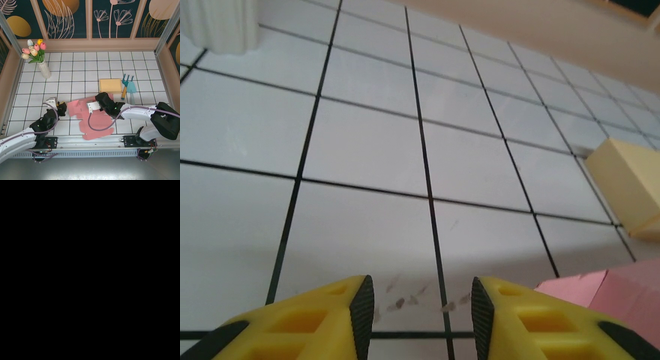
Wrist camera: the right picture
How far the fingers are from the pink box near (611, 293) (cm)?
I estimate 12.7 cm.

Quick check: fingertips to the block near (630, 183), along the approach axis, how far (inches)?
About 7.8 in along the axis.

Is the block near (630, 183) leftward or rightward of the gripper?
Right, no doubt.

